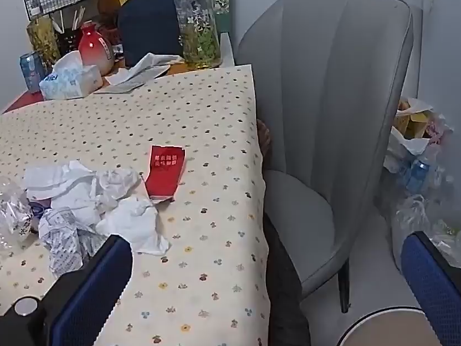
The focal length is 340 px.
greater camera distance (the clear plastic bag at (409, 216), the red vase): The clear plastic bag
